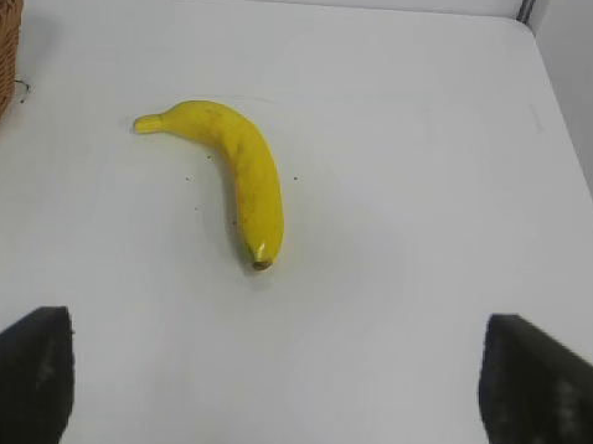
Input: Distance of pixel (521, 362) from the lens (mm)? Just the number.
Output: 107
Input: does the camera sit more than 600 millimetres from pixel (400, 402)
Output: nope
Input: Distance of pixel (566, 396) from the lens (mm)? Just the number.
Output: 95
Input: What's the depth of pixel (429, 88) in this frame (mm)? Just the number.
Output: 597
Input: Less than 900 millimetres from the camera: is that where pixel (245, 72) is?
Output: yep
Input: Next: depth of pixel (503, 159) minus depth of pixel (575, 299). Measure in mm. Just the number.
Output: 97
